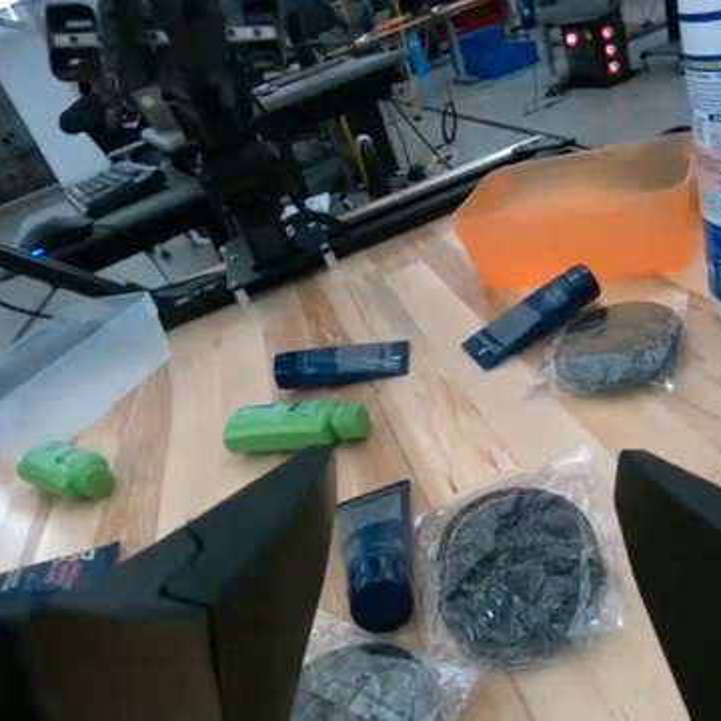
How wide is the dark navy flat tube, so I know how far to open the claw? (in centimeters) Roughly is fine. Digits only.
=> 3
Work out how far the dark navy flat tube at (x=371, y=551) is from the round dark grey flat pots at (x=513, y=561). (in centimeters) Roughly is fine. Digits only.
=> 7
